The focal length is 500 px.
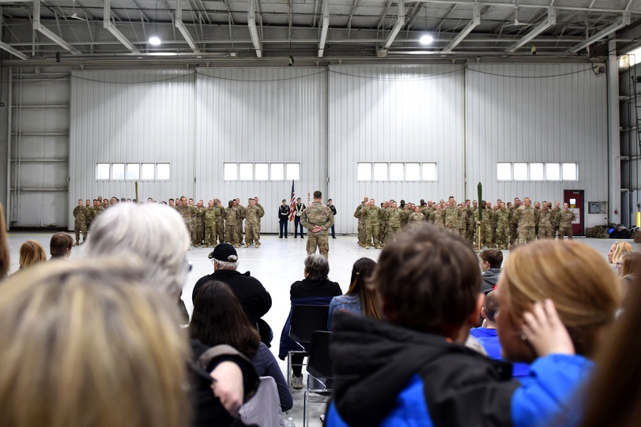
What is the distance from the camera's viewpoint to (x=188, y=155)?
21492 millimetres

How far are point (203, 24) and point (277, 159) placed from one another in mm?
6375

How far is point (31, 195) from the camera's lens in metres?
22.1

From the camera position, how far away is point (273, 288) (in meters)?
8.37

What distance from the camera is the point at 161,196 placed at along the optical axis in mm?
21589

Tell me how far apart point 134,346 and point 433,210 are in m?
16.6

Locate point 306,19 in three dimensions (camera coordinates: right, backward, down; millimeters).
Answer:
(-579, -20464, -7839)

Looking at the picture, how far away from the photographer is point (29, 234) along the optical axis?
21.1 meters

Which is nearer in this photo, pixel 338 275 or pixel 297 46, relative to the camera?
pixel 338 275

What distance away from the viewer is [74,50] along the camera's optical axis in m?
20.4

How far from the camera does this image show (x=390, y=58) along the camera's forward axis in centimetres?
2117

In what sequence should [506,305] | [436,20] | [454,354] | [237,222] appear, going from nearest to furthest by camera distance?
1. [454,354]
2. [506,305]
3. [237,222]
4. [436,20]

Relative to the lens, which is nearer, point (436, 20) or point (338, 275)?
point (338, 275)

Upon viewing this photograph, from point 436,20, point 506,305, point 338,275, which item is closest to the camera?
point 506,305

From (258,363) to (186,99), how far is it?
20.6 m

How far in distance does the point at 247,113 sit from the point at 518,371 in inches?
827

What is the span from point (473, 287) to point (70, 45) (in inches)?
930

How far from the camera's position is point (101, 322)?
0.52 metres

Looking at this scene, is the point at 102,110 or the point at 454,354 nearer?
the point at 454,354

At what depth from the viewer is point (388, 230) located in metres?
16.5

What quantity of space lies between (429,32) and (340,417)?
865 inches

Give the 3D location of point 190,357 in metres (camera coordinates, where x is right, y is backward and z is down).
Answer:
(-0.33, -1.27, 0.37)

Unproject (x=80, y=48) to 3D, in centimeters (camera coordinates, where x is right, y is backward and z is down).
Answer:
(-1050, -2203, -721)
